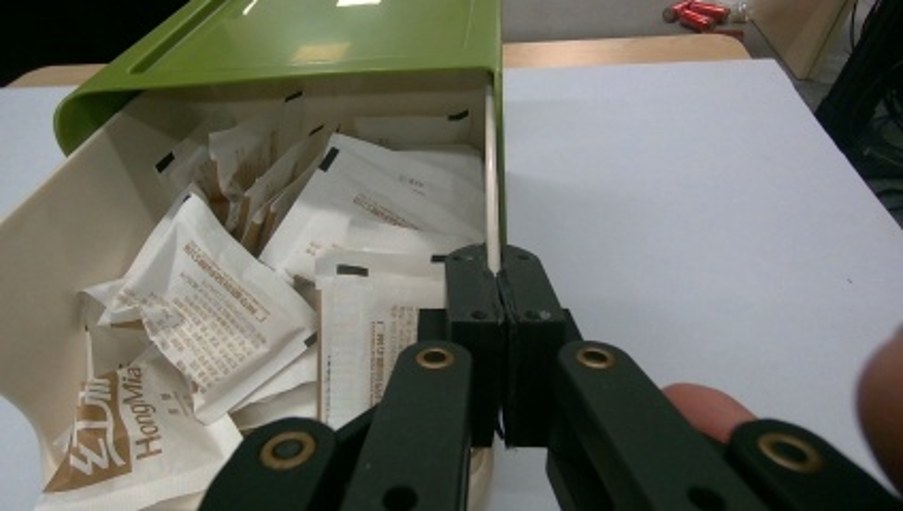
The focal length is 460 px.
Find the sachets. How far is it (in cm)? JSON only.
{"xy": [214, 299], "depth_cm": 14.8}
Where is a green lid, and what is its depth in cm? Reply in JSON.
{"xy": [320, 43], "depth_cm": 15.9}
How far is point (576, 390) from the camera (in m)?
0.06
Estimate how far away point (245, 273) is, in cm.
15.2
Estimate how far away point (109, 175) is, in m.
0.15
